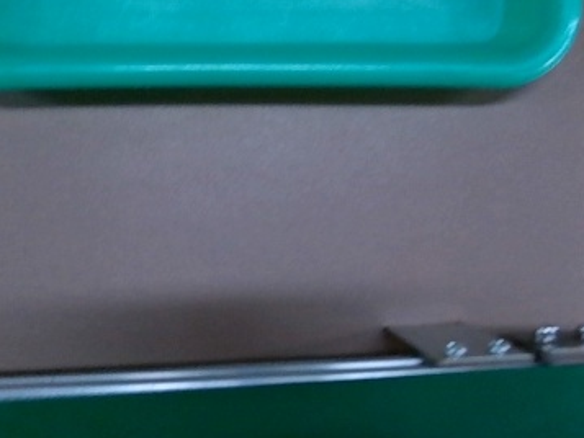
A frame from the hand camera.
(1) which one closer to camera, the spot at [121, 126] or the spot at [313, 371]?
Solution: the spot at [313, 371]
(2) how far away is the spot at [571, 308] from the camera in this shot
Use meters.
Solution: 0.270 meters
(3) What's the camera depth reading for the spot at [511, 97], in meters?
Solution: 0.269 meters
(4) What is the distance between the camera and the spot at [121, 53], in meters?
Solution: 0.249 meters
(5) What's the spatial distance between the spot at [121, 53] and the spot at [571, 308], in meters?
Solution: 0.212 meters
